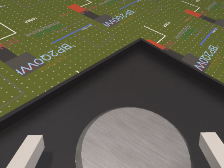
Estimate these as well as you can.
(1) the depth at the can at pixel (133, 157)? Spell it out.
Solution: Six inches
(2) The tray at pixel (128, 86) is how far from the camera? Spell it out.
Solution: Ten inches
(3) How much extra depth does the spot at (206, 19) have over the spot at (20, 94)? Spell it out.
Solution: Seven inches
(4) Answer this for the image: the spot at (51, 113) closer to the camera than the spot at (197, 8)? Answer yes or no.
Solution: Yes
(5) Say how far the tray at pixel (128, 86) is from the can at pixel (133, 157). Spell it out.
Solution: Four inches
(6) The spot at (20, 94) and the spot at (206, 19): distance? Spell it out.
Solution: Fourteen inches
